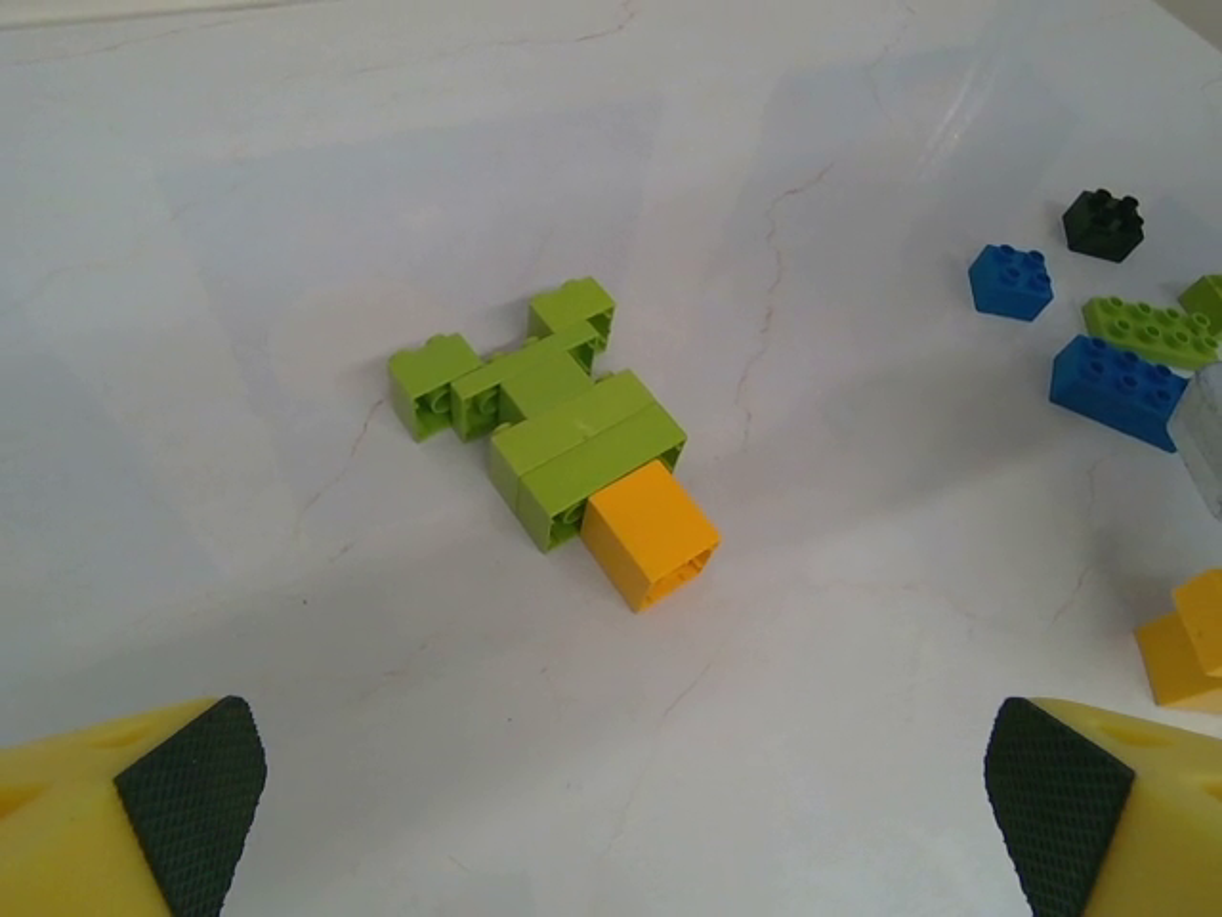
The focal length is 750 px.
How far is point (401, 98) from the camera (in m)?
0.410
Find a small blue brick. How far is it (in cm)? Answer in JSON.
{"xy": [1104, 383], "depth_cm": 35.0}
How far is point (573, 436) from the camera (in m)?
0.276
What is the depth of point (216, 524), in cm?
27.2
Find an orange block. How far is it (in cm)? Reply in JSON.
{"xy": [646, 533], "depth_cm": 26.0}
